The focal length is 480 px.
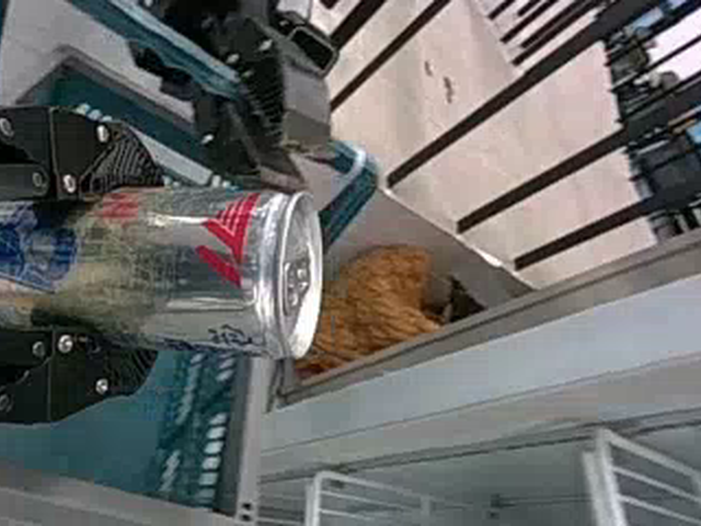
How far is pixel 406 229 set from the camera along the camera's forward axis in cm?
135.4

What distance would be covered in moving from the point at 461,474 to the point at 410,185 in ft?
3.128

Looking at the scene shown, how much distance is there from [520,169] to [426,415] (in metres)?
1.806

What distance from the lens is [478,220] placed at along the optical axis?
1410mm

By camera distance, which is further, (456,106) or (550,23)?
(550,23)

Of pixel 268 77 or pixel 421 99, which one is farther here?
pixel 421 99

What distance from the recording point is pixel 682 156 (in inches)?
172.51

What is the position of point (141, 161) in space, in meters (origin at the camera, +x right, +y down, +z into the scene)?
(-0.073, -0.036, 0.160)

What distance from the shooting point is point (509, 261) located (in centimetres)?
155.4

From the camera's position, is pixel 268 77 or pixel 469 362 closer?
pixel 268 77

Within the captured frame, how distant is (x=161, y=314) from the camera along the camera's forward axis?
13.2 cm

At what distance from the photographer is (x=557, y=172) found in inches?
49.34

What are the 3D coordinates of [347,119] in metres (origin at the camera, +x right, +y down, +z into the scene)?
(-0.012, -0.398, 1.321)

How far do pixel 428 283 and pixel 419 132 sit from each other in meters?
0.495

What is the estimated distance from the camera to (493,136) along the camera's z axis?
75.71 inches

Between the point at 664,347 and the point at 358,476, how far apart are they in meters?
0.358

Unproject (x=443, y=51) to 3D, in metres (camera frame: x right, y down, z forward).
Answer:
(0.397, -0.913, 2.078)

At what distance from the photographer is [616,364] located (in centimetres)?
26.2

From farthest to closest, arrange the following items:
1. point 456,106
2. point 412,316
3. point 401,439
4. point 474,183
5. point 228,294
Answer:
point 456,106, point 474,183, point 412,316, point 401,439, point 228,294

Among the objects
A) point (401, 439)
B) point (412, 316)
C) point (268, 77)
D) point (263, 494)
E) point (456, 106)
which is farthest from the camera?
point (456, 106)

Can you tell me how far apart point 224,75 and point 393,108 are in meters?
1.425

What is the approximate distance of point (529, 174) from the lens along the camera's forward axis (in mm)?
2007

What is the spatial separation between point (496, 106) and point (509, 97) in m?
0.034
